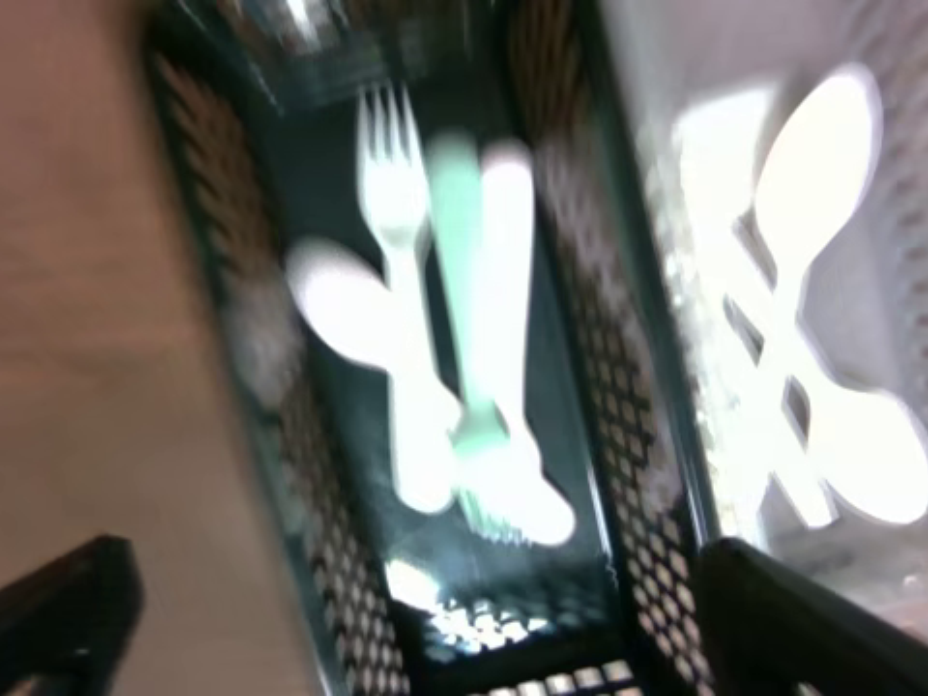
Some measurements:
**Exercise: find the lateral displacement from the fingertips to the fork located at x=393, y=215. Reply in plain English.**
For the fork located at x=393, y=215: 0.6 centimetres left.

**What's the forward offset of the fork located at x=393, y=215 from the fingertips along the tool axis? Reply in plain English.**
That'd be 19.1 centimetres.

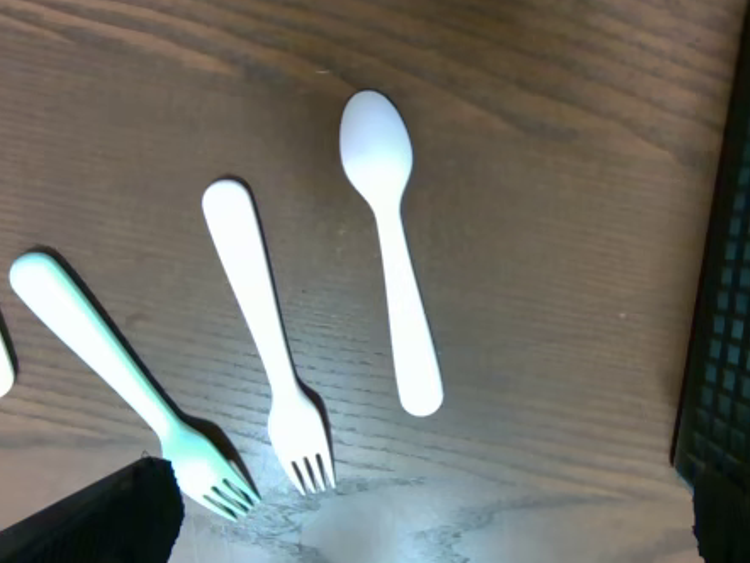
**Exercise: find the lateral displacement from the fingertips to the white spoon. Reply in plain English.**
For the white spoon: 1.9 centimetres left.

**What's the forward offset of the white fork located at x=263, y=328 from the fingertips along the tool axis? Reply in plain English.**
That'd be 16.4 centimetres.

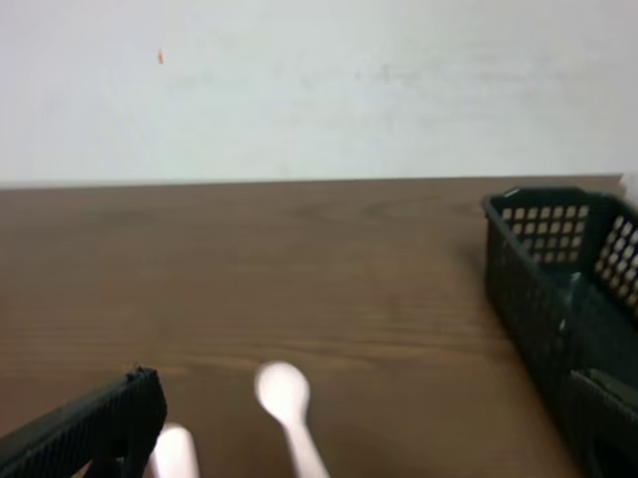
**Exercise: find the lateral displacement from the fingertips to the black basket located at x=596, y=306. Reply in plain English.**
For the black basket located at x=596, y=306: 20.8 centimetres right.

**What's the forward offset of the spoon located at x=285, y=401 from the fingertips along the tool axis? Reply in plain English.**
That'd be 14.1 centimetres.

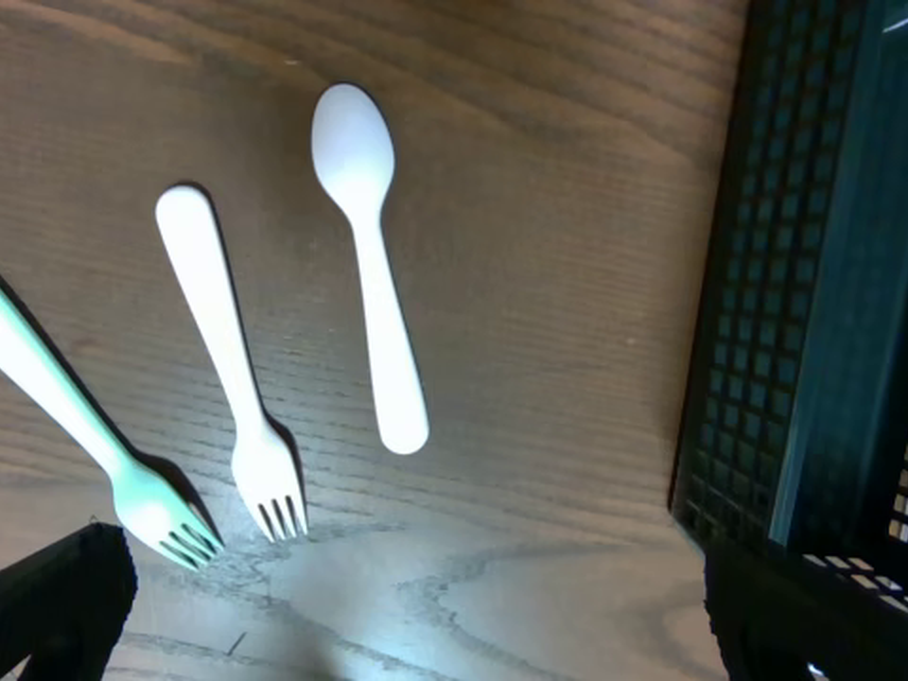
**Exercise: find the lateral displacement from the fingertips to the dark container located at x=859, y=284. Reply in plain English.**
For the dark container: 21.5 centimetres right.

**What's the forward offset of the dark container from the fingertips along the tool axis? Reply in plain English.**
That'd be 20.3 centimetres.

